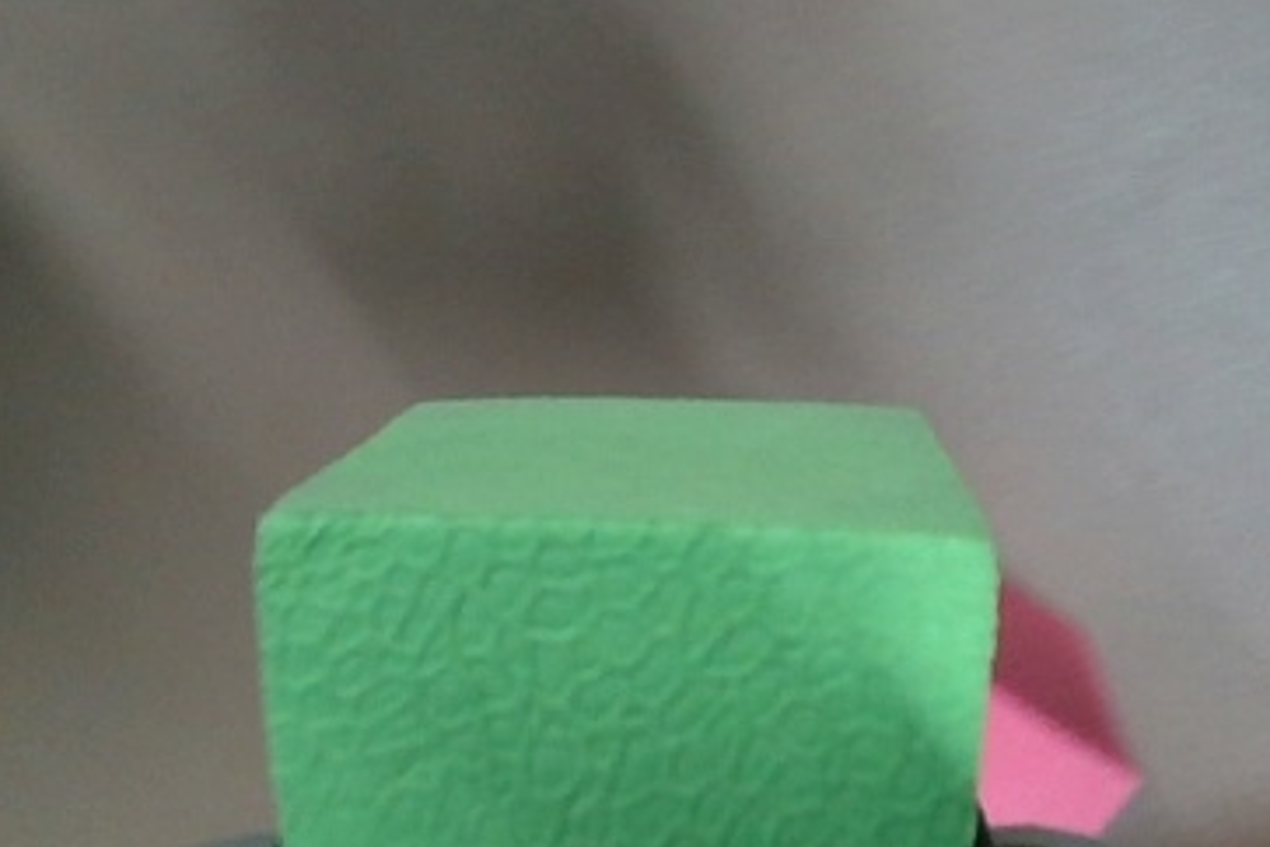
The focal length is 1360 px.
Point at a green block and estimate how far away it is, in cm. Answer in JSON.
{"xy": [624, 670], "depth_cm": 10.4}
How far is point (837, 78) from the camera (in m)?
0.274
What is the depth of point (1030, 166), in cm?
27.2
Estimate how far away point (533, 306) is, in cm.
28.8
